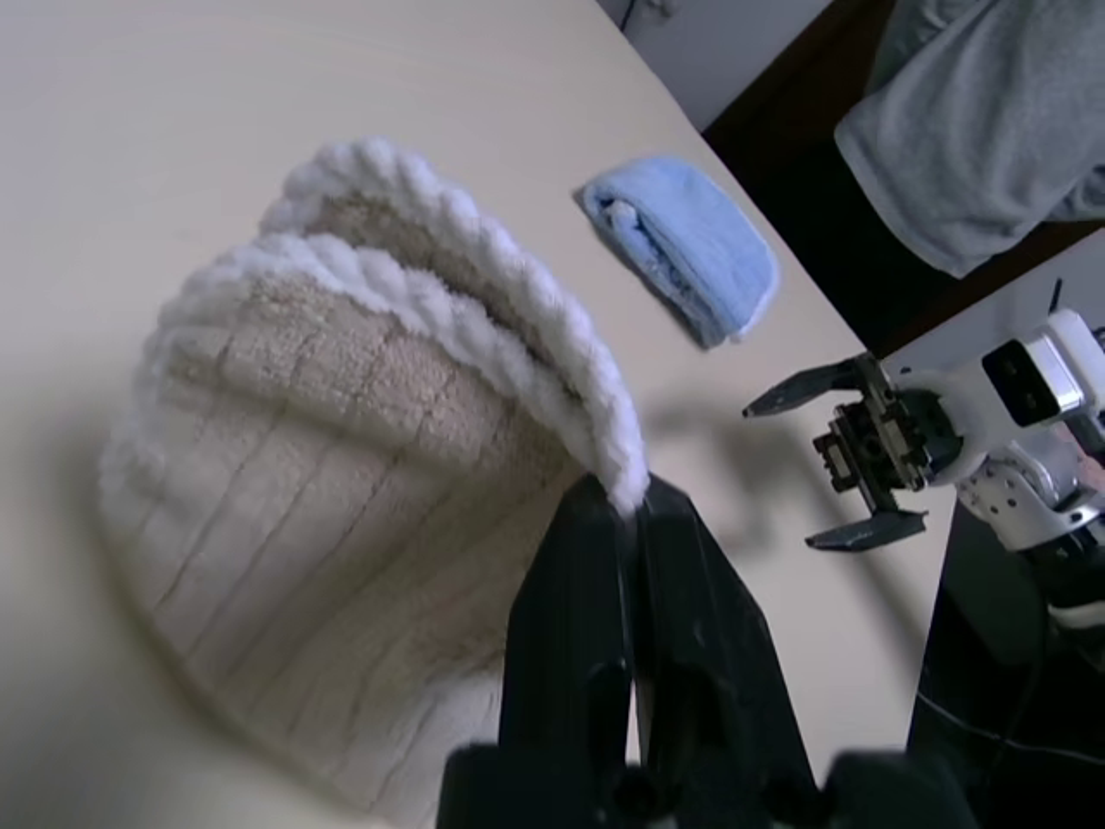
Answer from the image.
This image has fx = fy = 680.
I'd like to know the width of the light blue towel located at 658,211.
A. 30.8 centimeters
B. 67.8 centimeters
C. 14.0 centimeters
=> C.
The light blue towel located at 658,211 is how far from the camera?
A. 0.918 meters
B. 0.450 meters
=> B.
